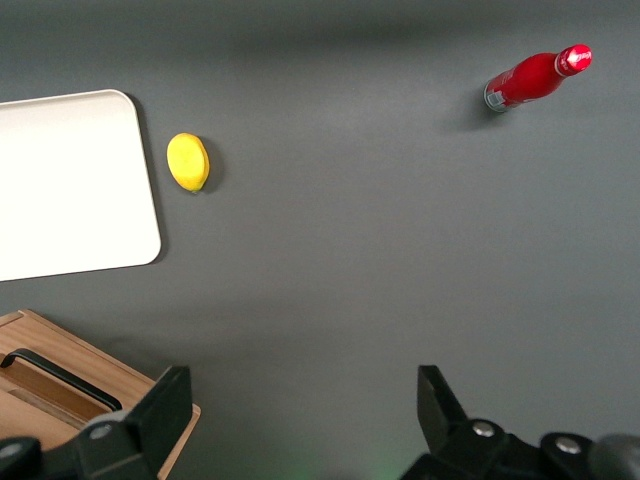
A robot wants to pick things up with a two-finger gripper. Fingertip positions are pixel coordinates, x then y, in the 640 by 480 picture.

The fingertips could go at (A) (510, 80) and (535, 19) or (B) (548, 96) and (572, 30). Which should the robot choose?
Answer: B

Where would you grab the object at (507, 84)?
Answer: [[553, 96], [579, 35]]

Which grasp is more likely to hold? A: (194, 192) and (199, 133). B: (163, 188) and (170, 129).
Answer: A

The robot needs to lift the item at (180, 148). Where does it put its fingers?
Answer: [[187, 191], [197, 133]]

